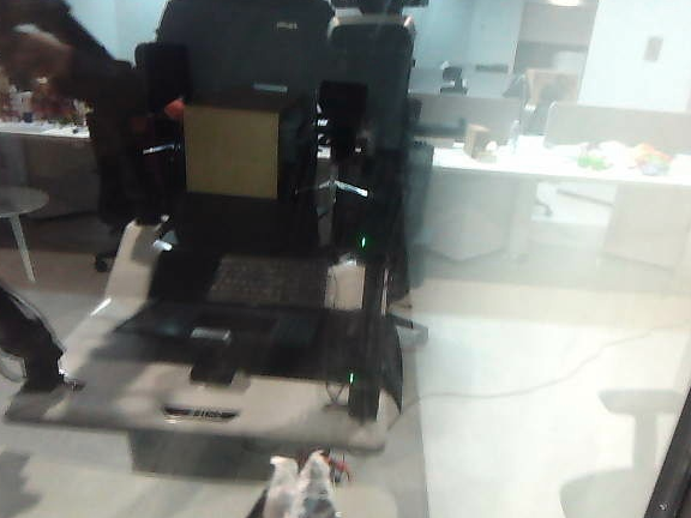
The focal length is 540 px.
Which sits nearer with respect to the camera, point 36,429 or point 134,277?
point 36,429

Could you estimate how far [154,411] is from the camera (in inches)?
40.22

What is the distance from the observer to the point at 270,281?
4.574ft

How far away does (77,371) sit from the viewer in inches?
44.05

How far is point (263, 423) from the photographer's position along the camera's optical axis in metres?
1.011

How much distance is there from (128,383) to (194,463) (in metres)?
0.247

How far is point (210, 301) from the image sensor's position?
4.413ft

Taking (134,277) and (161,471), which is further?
(134,277)

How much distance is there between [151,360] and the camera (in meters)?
1.163

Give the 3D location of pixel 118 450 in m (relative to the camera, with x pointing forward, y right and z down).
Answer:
(0.963, -0.394, 0.332)

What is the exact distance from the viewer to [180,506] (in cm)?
86.7

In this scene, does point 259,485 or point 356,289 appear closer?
point 259,485

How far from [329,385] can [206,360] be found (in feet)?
0.840

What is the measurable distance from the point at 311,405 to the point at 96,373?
17.32 inches

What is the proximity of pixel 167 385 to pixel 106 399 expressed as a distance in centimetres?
11.0

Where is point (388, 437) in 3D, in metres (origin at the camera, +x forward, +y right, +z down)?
(1.009, 0.078, 0.327)

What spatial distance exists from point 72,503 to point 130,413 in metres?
0.188

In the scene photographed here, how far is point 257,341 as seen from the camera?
1170 millimetres

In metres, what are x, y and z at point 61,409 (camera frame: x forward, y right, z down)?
(1.016, -0.519, 0.275)

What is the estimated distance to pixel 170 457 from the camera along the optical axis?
37.66 inches

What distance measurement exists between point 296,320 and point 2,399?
0.593 m
